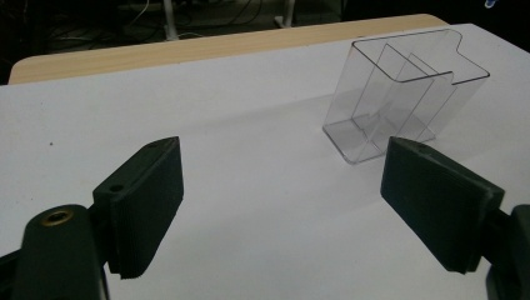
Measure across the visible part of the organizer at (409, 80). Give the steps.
True span ~ 14.8 cm
Opposite edges: (327, 111), (474, 64)
Apparent span = sqrt((474 - 327)**2 + (111 - 64)**2) = 154 px
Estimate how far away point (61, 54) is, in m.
0.385
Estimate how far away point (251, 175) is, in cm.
25.8
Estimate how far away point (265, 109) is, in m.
0.320
